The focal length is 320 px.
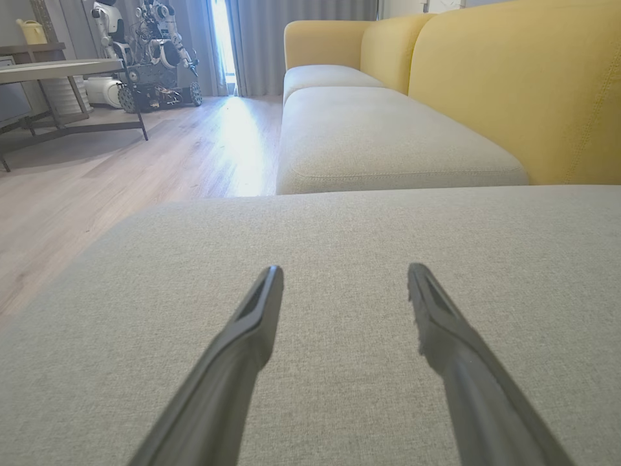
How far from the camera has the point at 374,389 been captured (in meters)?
0.20

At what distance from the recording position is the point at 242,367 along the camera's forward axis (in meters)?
0.07

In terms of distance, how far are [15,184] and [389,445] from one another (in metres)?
2.00

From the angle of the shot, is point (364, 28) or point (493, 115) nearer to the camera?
point (493, 115)

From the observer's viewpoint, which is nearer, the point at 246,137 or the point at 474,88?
the point at 474,88

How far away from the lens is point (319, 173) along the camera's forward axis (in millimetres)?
653

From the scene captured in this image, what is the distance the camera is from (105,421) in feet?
0.67

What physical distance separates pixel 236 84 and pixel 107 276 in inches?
143.46

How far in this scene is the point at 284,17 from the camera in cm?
325.5

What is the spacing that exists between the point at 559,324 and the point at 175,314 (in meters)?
0.31

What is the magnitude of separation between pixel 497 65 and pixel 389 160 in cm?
48.5

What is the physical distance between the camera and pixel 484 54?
34.99 inches

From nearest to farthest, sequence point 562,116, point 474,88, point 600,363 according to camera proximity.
point 600,363 → point 562,116 → point 474,88

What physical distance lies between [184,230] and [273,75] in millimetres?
3562

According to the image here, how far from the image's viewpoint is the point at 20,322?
0.30 meters

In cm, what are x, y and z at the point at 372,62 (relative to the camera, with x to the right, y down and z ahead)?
(42.9, -117.2, 217.3)

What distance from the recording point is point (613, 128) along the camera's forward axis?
553 mm

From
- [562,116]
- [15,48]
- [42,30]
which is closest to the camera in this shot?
[562,116]

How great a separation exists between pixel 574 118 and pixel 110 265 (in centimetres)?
82.6

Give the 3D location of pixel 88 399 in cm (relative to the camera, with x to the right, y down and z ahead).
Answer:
(-15.0, 11.2, 21.9)

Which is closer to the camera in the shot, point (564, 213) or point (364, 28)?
point (564, 213)

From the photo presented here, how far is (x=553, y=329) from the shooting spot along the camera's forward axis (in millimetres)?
225

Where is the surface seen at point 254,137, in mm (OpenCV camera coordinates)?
(-367, -636, 2179)
